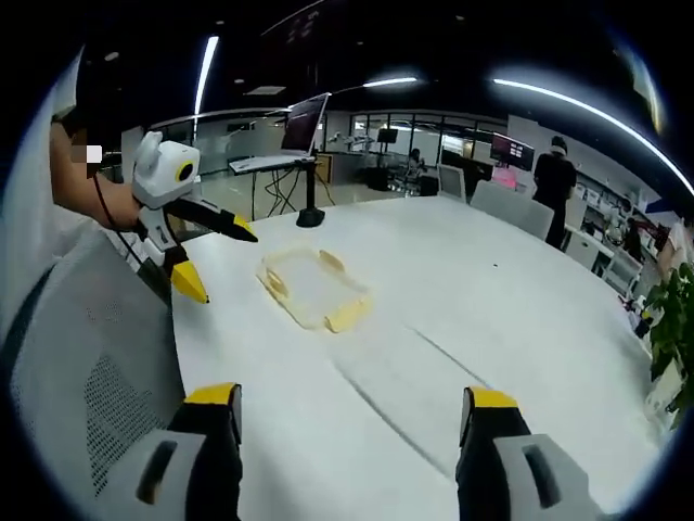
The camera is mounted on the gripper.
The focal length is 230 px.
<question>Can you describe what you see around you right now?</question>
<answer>I'm over a white table in an office, with a pale yellowish, roughly rectangular outline lying on it and my yellow-tipped jaws at the bottom of the view. Another gripper with yellow tips is held out by someone's arm on the left, and an open laptop sits on a stand behind it. Farther back are people, desks, monitors and bright strip lights on a dark ceiling, with green leaves at the right edge.</answer>
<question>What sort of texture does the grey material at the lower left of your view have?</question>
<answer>Mesh with small holes</answer>
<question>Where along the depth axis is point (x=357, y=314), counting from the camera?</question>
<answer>Roughly 11.5 inches from the viewpoint.</answer>
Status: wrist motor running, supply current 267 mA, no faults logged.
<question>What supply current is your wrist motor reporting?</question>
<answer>The wrist motor is reporting a supply current of 267 mA.</answer>
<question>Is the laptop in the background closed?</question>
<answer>No, it's open.</answer>
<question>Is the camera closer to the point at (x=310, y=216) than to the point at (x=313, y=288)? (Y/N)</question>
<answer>N</answer>
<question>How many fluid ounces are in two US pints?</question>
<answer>32 fluid ounces</answer>
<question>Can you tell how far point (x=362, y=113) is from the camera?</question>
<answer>About 185.2 inches from the camera.</answer>
